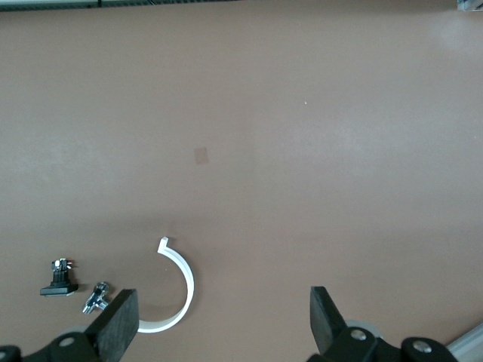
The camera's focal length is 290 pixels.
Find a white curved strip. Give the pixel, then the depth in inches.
(189, 289), 21 in
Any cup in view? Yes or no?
no
